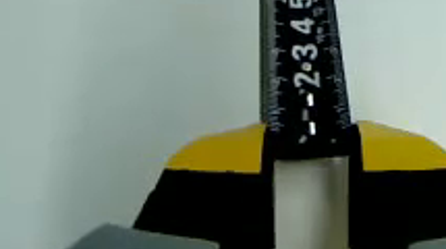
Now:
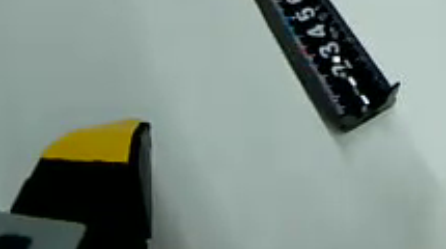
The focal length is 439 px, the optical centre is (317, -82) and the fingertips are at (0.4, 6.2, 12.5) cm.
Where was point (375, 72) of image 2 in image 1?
[341, 101]
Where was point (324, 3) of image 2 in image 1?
out of view
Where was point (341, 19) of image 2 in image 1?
[335, 22]
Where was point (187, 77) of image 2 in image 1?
[157, 51]
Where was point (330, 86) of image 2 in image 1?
[280, 93]
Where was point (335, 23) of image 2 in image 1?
[326, 24]
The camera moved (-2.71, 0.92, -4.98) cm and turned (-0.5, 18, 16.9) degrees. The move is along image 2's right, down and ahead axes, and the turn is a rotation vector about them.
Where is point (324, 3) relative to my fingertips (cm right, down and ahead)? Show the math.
Match in image 1: out of view, so can't triangulate
Depth by eye ~ 18.9 cm
Right of the camera = (x - centre x) * depth / focal length = (324 - 317) * 18.9 / 439 = 0.3 cm
Down from the camera = (y - centre y) * depth / focal length = (3 - (-82)) * 18.9 / 439 = 3.7 cm
Offset = (right, down, depth) - fingertips = (0.3, 3.7, 18.9) - (0.4, 6.2, 12.5) = (-0.1, -2.5, 6.4) cm
If I closed now, would that point be between the fingertips? no
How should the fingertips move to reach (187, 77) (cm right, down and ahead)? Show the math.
Match in image 1: (157, 51)
Lens distortion: noticeable, but triangulation still works here
With the camera's turn undone = (157, 51) rotated by (0.5, -18, -16.9) degrees = (35, 139)
Shift in x = 35 - 187 = -152 px
Pixels from centre = 35 - 317 = -282 px
Depth = (focal length * move right - pixels from centre * move ahead) / shift = (439 * (-2.71) - (-282) * (-4.98)) / (-152) = (-1189.69 - 1404.36) / (-152) = -2594.05 / (-152) = 17.1 cm
Right of the camera ~ -5.4 cm
Down from the camera ~ 6.7 cm
Offset = (right, down, depth) - fingertips = (-5.4, 6.7, 17.1) - (0.4, 6.2, 12.5) = (-5.8, 0.5, 4.6) cm
If I closed now, would that point be between the fingertips? no
